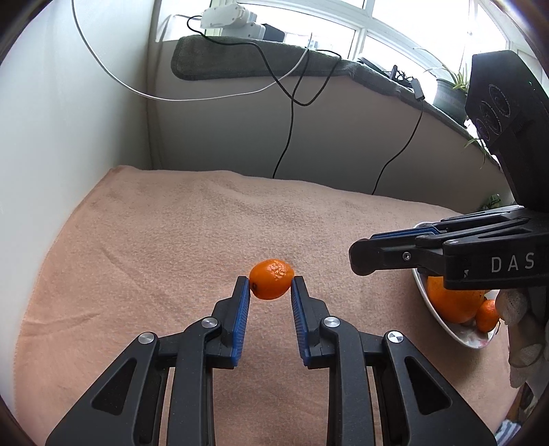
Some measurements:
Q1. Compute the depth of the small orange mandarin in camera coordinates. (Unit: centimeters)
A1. 11.7 cm

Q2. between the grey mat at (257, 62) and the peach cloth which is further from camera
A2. the grey mat

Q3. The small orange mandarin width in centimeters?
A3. 2.5 cm

